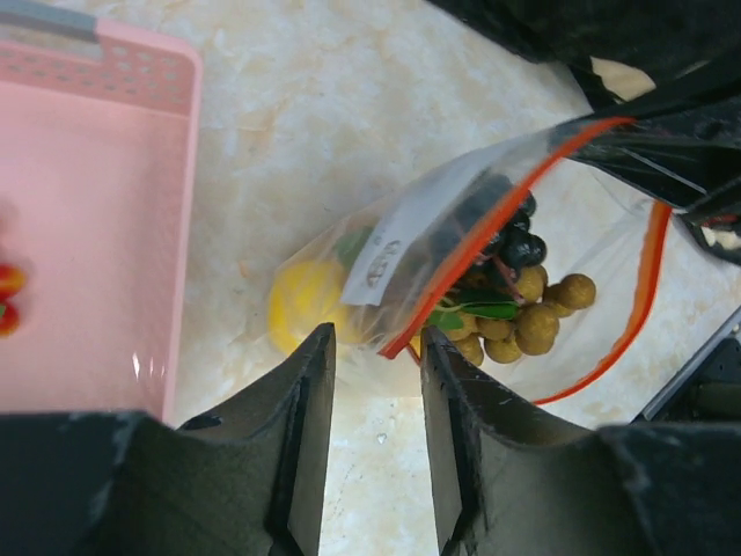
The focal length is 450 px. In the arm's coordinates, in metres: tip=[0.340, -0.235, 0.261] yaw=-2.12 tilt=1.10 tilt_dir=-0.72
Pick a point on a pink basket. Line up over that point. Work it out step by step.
Pink basket: at (98, 133)
Going straight down, the gripper lands at: (287, 357)
Error right in the picture: about -0.155 m
Error up in the picture: about 0.167 m
Picture right, in the arm's axes = (cos(yaw), sin(yaw)) = (cos(-2.12), sin(-2.12)) = (-0.522, -0.853)
Picture up, in the arm's axes = (-sin(yaw), cos(yaw)) = (0.853, -0.522)
Move = error right * picture right + error up * picture up = -0.155 * (-0.522, -0.853) + 0.167 * (0.853, -0.522) = (0.223, 0.045) m
Goal = tip + move = (0.340, -0.235) + (0.223, 0.045) = (0.563, -0.190) m
Length of the move = sqrt(0.223^2 + 0.045^2) = 0.227 m
Lined up before the move (within 0.02 m)? 0.227 >= 0.02, so no
